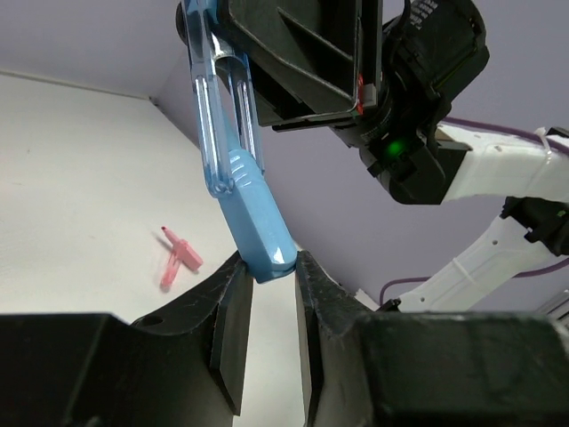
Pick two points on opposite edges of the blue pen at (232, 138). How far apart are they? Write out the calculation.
True size ≈ 2.4 cm
Edge pixels: (200, 147), (258, 132)
Size in pixels = √((258 − 200)² + (147 − 132)²) = 60 px
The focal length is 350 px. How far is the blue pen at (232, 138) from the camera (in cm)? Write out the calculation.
Distance from the camera = focal length × true size / size in pixels = 350 × 2.4 / 60 = 14.0 cm
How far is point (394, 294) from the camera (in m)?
0.81
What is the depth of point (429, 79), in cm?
24.4
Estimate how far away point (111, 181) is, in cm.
53.8
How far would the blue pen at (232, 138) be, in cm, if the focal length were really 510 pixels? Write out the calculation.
Distance from the camera = focal length × true size / size in pixels = 510 × 2.4 / 60 = 20.4 cm
